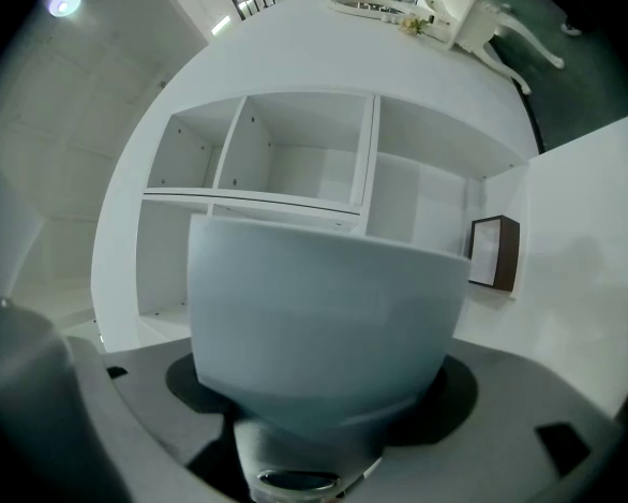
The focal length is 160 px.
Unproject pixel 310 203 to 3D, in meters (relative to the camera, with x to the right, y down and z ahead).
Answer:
(-0.007, -0.094, 0.306)

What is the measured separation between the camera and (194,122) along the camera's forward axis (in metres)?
0.391

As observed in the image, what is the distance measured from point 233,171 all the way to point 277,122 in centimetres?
21.6

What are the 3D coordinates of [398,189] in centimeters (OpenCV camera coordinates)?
(30.0, -22.1, 51.7)

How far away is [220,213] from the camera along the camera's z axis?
352 millimetres

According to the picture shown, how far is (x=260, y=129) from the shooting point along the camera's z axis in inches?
16.13

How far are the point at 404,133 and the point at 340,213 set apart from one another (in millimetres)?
353

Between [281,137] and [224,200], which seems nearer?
[224,200]

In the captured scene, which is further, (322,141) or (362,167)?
(322,141)

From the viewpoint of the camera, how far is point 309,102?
0.315 m

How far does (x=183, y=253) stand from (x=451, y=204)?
107.7 cm

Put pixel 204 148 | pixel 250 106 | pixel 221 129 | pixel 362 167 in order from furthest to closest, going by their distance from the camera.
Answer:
pixel 204 148, pixel 221 129, pixel 250 106, pixel 362 167

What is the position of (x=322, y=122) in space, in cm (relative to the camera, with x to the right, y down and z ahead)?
(2.3, -36.7, 38.8)

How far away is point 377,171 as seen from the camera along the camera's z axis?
1.718 ft

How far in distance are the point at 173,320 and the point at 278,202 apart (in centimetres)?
54.6

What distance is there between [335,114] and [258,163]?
0.889 feet

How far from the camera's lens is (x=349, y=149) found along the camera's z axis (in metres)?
0.501

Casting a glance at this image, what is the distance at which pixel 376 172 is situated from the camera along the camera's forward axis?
1.721 ft

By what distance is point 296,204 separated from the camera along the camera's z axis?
311mm

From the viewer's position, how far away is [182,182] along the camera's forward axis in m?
0.480

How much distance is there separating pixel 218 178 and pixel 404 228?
582mm

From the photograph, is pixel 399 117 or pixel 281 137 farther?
pixel 281 137

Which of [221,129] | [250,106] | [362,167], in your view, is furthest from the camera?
[221,129]
